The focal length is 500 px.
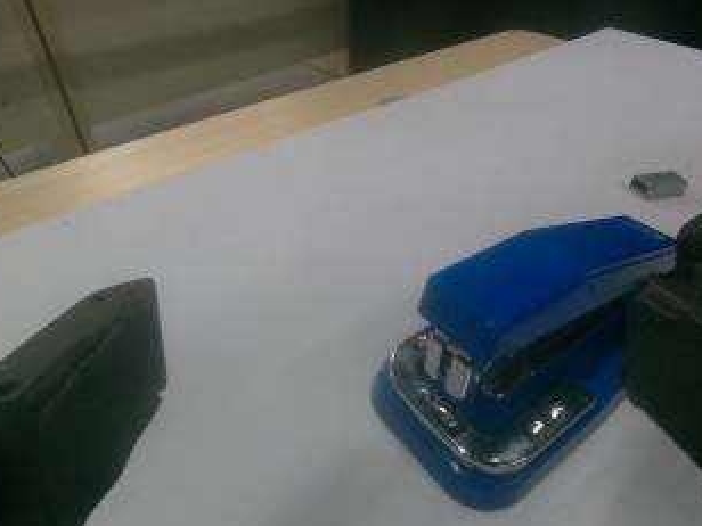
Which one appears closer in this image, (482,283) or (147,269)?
(482,283)

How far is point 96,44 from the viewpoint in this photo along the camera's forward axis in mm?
1188

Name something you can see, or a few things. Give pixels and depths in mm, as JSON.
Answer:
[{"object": "blue stapler", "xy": [527, 290], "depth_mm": 128}]

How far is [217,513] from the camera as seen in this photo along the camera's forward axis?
14.0 cm

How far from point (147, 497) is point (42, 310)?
100mm

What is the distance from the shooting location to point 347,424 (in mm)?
162

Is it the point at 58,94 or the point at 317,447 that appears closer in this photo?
the point at 317,447

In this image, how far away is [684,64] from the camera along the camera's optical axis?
40.7 cm

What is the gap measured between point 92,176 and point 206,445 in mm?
232

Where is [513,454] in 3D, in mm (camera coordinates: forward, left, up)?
(139, -46, -54)

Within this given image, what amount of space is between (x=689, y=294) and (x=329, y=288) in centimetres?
14.6

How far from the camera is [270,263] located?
22.3 centimetres

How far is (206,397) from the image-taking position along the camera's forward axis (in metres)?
0.170

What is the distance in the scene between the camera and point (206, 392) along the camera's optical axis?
0.171m

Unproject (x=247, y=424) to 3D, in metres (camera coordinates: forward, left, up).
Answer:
(0.162, 0.034, -0.053)

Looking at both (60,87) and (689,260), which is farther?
(60,87)

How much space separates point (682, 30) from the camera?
0.659 m

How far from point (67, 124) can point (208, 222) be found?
47.69 inches
